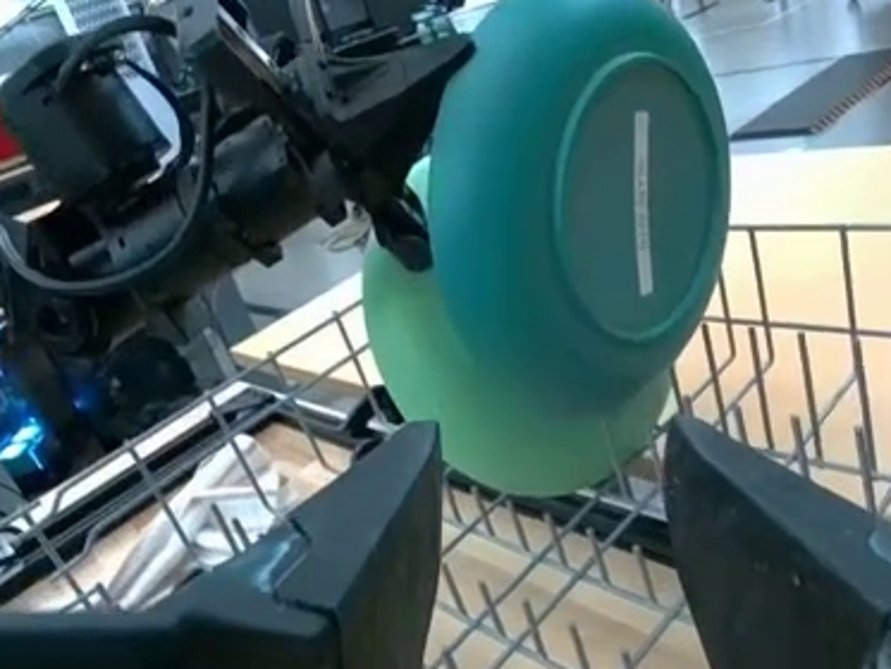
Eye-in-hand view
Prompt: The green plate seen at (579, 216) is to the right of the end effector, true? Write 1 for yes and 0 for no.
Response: 1

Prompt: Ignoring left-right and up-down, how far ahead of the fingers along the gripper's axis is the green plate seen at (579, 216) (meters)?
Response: 0.256

